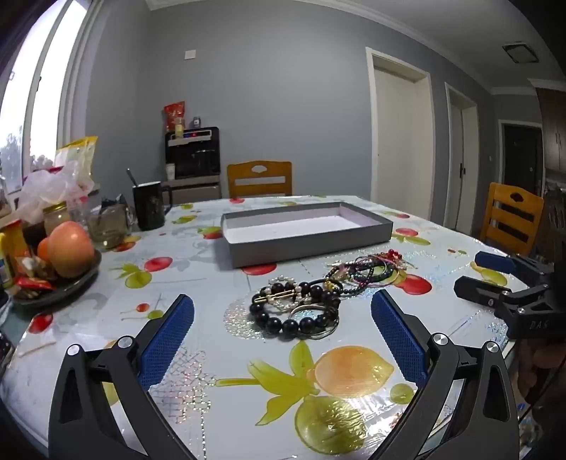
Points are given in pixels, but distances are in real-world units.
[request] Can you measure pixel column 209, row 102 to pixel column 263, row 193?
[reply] The distance of pixel column 209, row 102 from pixel column 263, row 193 is about 82.0 cm.
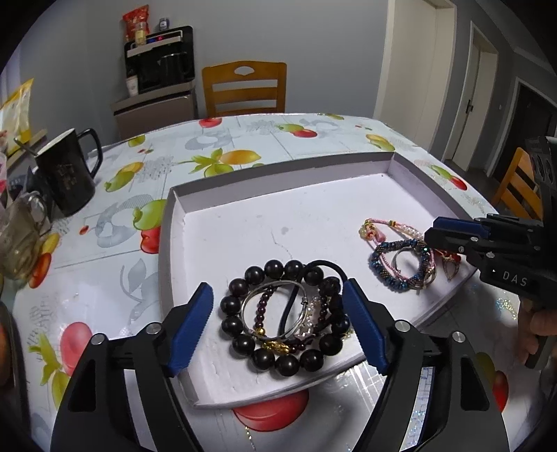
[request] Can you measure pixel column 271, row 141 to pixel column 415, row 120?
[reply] The distance of pixel column 271, row 141 from pixel column 415, row 120 is about 206.5 cm.
